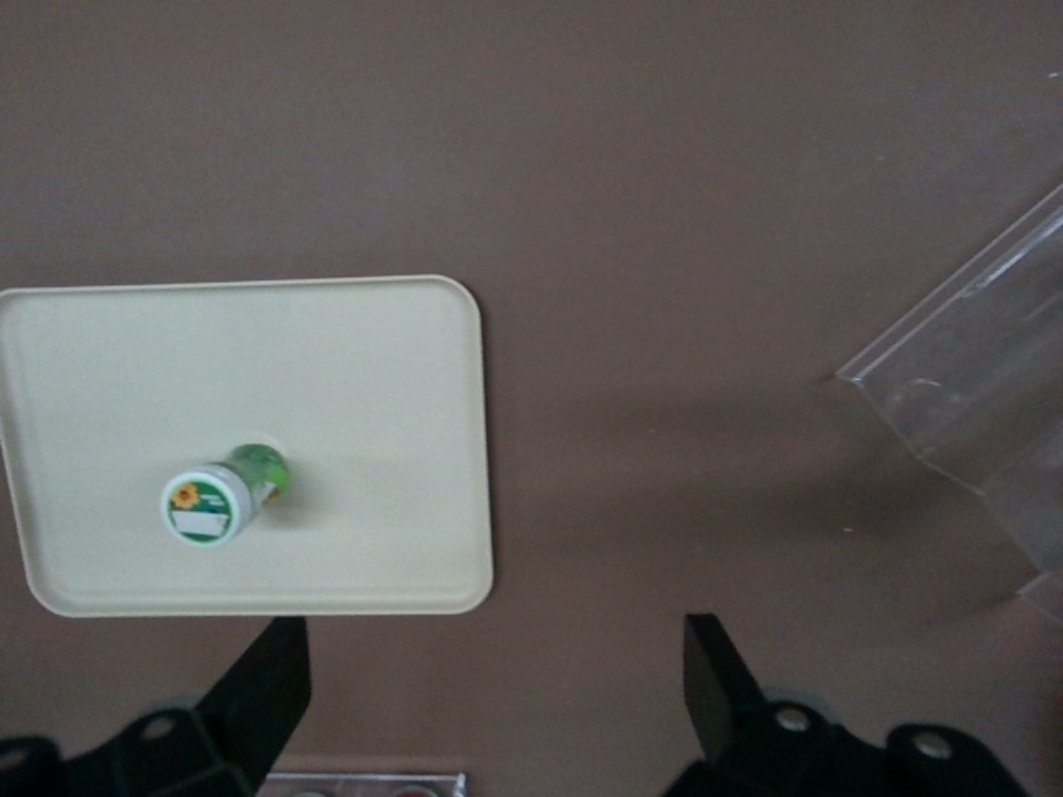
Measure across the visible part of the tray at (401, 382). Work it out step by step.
Real size ≈ 27.2 cm
Edges: (239, 283), (250, 615)
Size in the image = √((250 - 239)² + (615 - 283)²) = 332 px
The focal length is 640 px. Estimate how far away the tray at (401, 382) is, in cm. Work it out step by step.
Distance = focal length · real size / size in the image = 640 · 27.2 / 332 = 52.4 cm
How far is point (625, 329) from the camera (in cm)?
47.8
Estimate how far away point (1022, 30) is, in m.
0.433
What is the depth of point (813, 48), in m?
0.438
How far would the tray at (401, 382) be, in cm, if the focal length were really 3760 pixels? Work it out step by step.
Distance = focal length · real size / size in the image = 3760 · 27.2 / 332 = 308.0 cm
